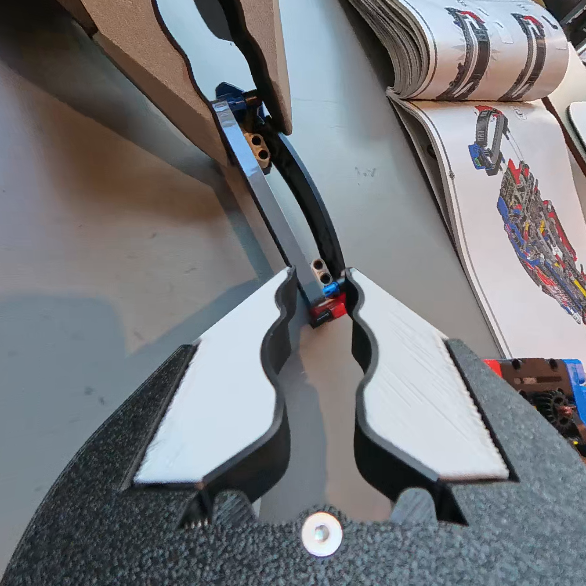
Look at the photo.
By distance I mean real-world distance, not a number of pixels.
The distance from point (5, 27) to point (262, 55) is 12 centimeters.
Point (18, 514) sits 13 centimeters from the camera.
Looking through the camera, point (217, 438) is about 7 centimeters away.
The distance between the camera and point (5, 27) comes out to 18 centimeters.
